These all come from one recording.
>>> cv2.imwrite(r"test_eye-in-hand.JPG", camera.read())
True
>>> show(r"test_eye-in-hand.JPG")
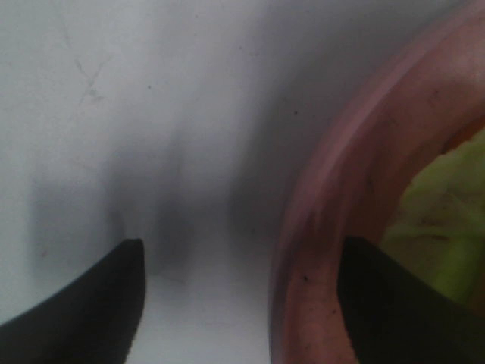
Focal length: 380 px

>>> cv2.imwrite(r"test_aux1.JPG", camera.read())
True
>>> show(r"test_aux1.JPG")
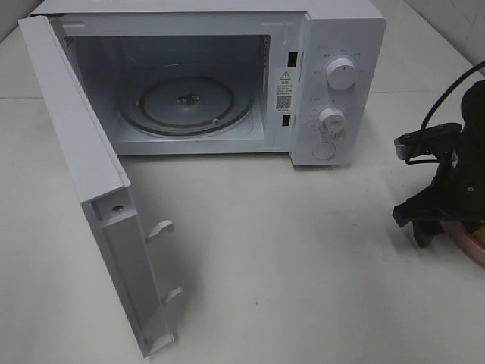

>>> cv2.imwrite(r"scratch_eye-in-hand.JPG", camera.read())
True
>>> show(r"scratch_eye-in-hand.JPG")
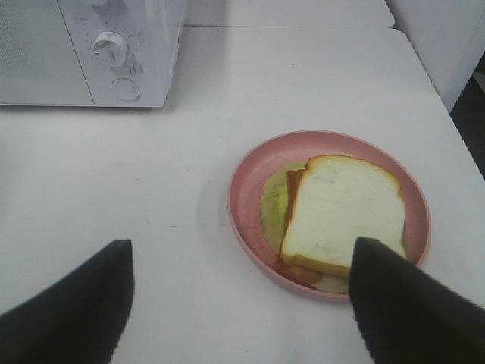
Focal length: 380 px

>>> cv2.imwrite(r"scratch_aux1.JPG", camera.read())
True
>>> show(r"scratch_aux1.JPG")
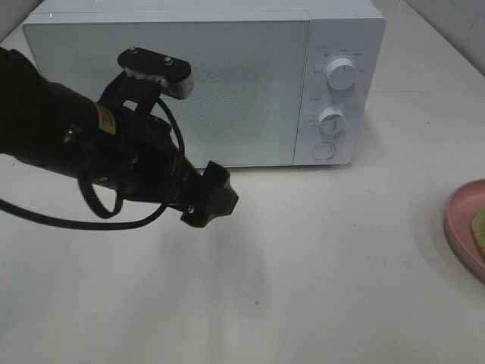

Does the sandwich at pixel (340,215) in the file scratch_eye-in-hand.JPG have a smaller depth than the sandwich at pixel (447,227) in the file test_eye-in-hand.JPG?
No.
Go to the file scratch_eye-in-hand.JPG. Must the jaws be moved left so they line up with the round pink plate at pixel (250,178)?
No.
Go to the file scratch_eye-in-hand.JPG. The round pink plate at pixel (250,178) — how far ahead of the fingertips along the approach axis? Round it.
30 cm.
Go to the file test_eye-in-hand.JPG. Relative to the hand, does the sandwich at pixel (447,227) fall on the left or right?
Right.
